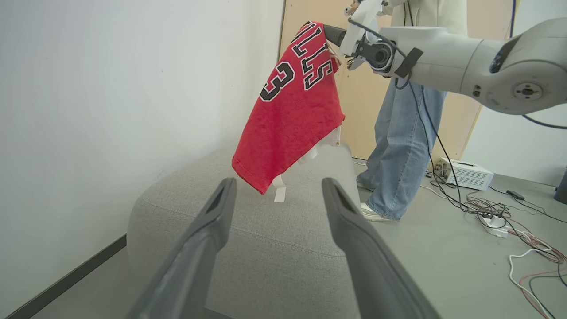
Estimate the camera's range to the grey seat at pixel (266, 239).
It's roughly 42.4 cm from the lens.
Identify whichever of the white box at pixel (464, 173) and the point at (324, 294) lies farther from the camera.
The white box at pixel (464, 173).
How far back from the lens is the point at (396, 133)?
I'd say 97.7 cm.
